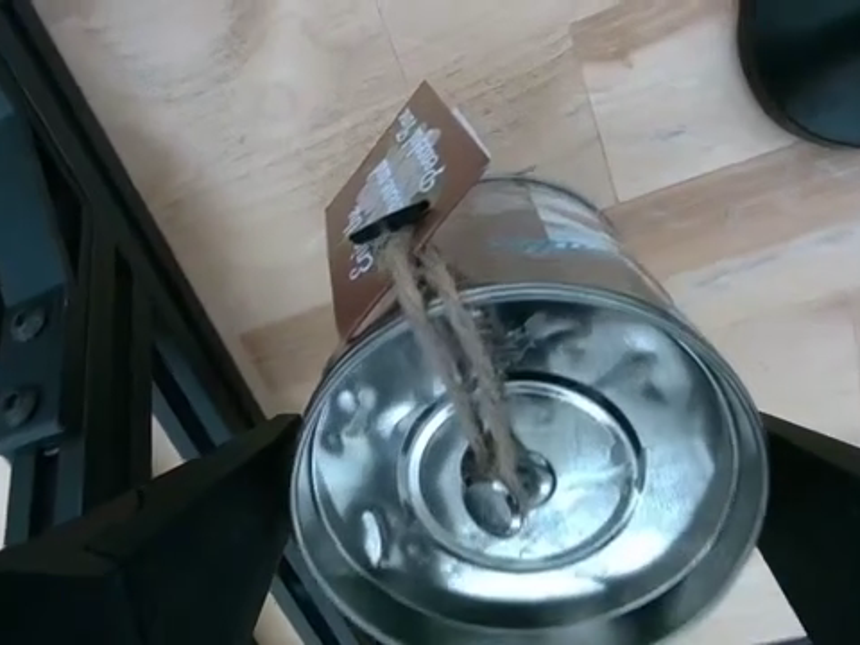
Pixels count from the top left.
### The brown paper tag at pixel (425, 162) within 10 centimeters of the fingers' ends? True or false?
True

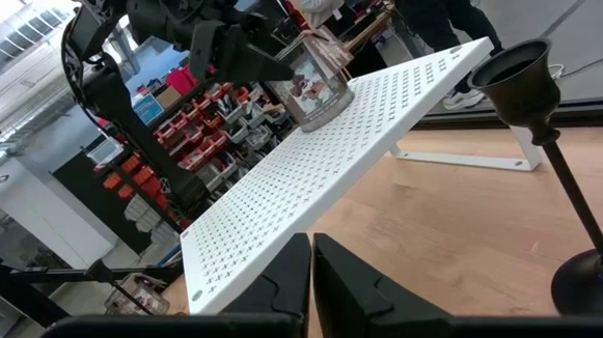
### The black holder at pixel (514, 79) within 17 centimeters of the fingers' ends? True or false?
True

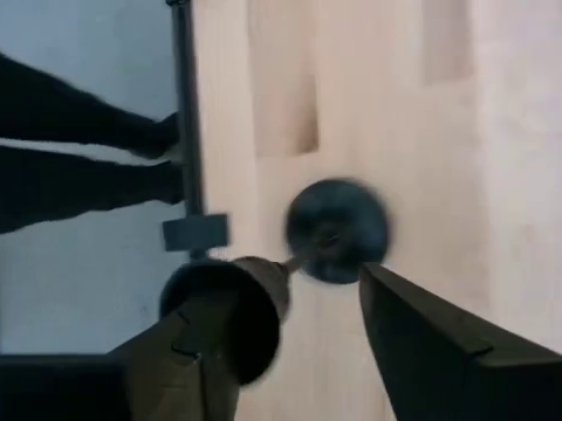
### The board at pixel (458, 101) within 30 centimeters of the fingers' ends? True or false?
True

